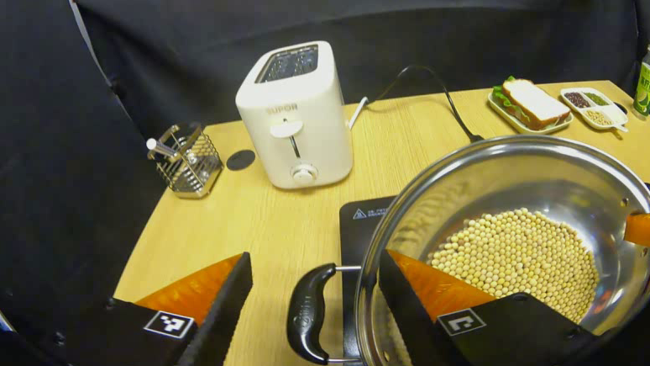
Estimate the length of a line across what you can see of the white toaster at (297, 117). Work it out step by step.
Physical size ≈ 11.2 cm
Opposite edges: (246, 128), (343, 108)
Size in the image = √((343 − 246)² + (128 − 108)²) = 99 px
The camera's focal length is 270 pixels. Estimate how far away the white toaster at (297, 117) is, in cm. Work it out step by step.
Depth = focal length × physical size / size in the image = 270 × 11.2 / 99 = 30.5 cm
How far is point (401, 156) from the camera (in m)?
0.384
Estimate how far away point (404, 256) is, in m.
0.136
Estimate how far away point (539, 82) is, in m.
0.547
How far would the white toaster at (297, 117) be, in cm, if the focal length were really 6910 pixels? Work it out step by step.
Depth = focal length × physical size / size in the image = 6910 × 11.2 / 99 = 781.7 cm
